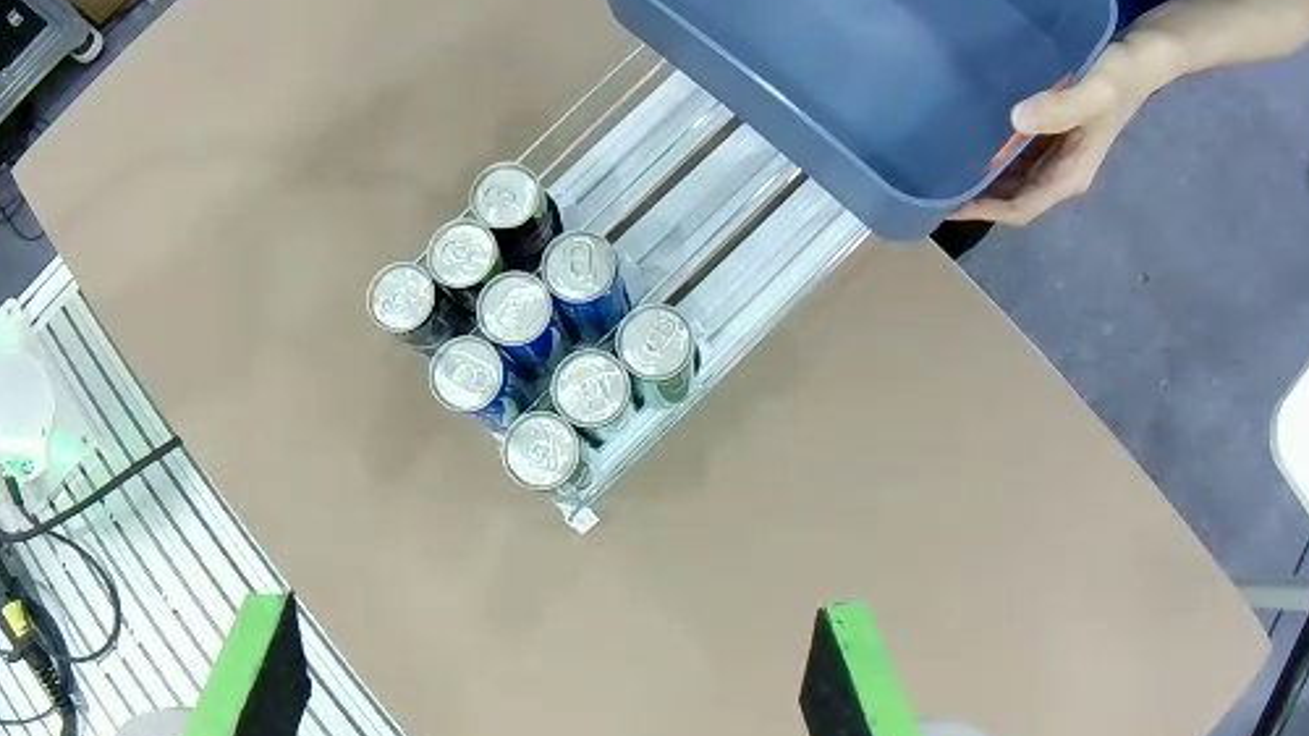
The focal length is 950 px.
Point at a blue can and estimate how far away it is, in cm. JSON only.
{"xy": [517, 307], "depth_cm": 63.8}
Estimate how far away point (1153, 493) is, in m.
0.67
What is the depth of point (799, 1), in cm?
55.2
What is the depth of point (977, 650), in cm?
67.1
